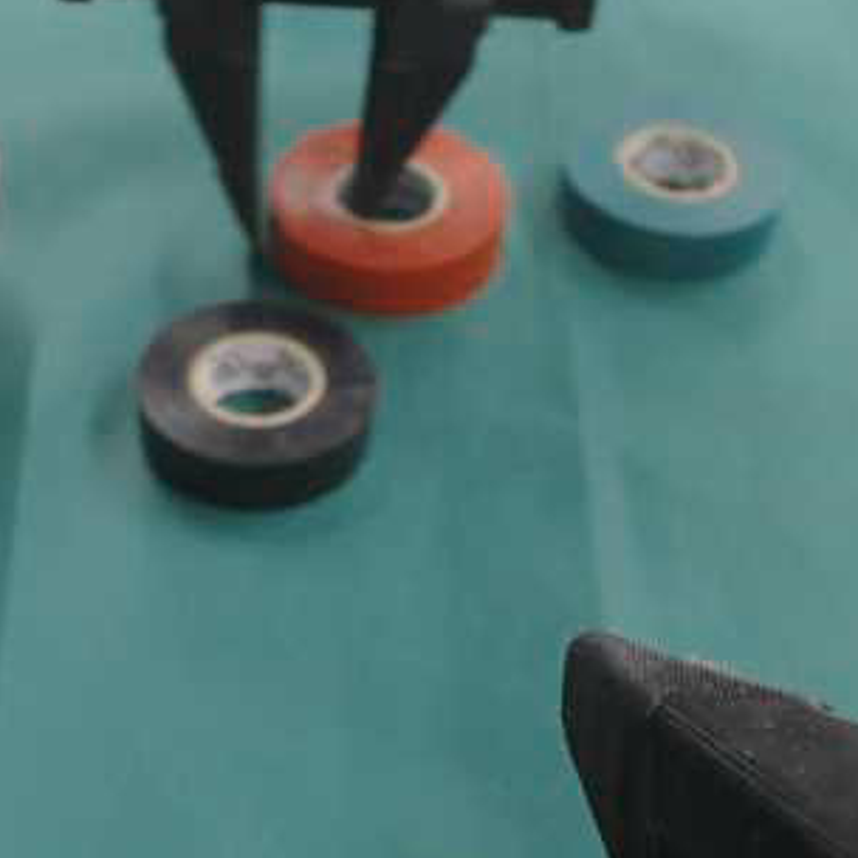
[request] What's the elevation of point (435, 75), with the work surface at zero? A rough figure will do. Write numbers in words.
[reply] Three inches.
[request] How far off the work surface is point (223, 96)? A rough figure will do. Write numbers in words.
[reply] Three inches.
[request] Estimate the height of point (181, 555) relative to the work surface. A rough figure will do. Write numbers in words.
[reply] Zero inches.
